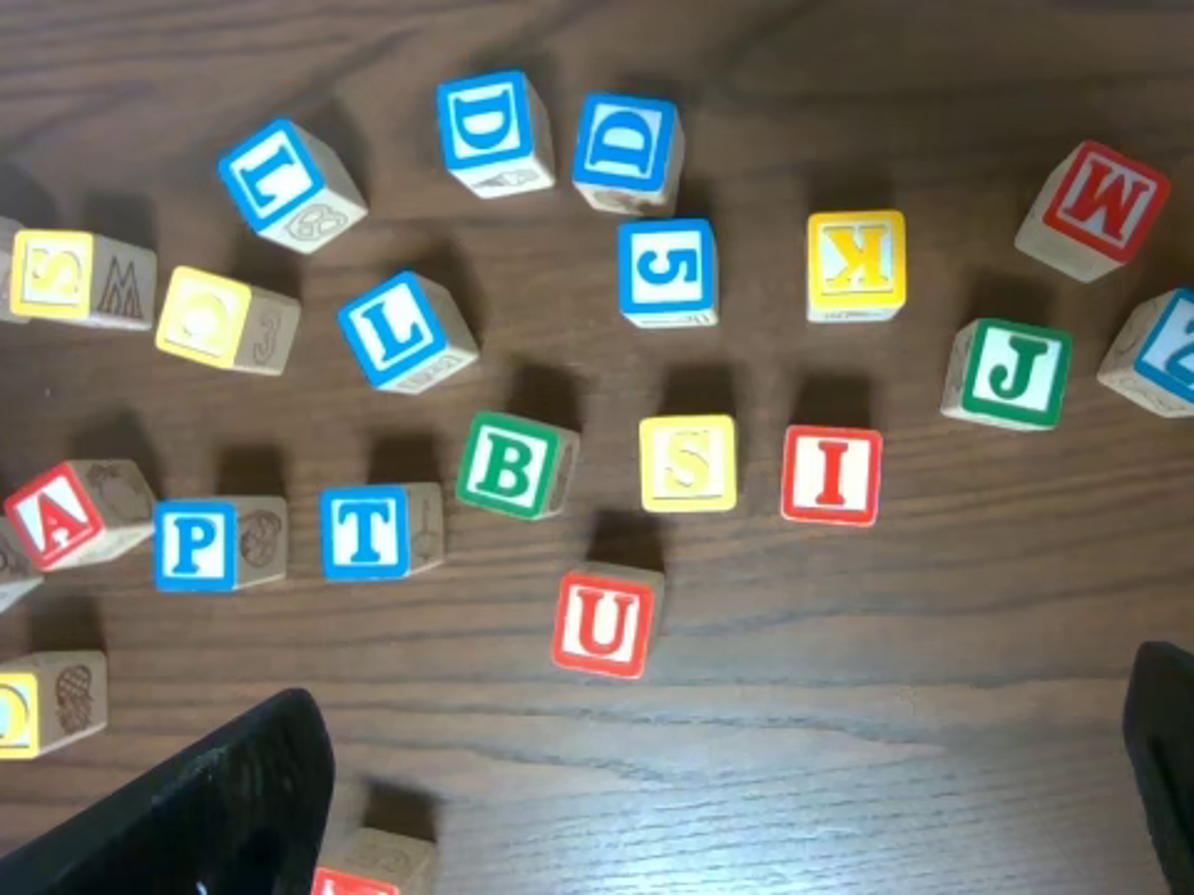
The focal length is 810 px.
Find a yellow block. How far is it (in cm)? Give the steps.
Position in the image: (690, 443)
Edges: (687, 416), (687, 510)
Size in pixels = 510 - 416 = 94 px
True size: about 3.0 cm
Depth = focal length * true size / size in pixels = 810 * 3.0 / 94 = 25.9 cm
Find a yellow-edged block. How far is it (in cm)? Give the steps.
Position in the image: (854, 237)
Edges: (858, 212), (858, 319)
Size in pixels = 319 - 212 = 107 px
True size: about 3.3 cm
Depth = focal length * true size / size in pixels = 810 * 3.3 / 107 = 25.0 cm
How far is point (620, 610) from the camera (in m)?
0.260
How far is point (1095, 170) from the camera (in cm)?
24.6
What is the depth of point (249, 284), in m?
0.279
